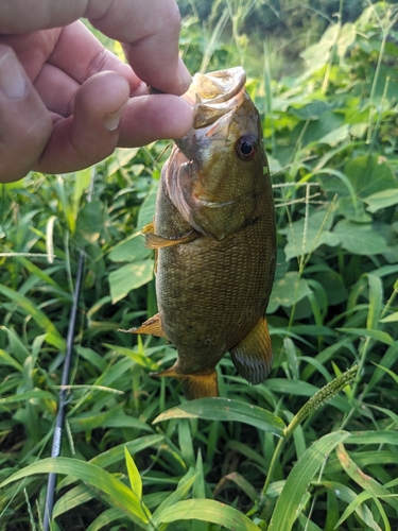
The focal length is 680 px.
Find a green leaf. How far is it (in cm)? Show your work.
Location: (226, 413)
Edges: (157, 416), (282, 421)
Size in the image = √((282 − 157)² + (421 − 416)²) = 125 px
Physical size ≈ 7.5 cm
Depth = focal length × physical size ÷ size in the image = 680 × 7.5 ÷ 125 = 40.8 cm
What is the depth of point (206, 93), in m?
0.366
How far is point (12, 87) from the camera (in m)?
0.316
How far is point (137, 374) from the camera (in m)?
0.497
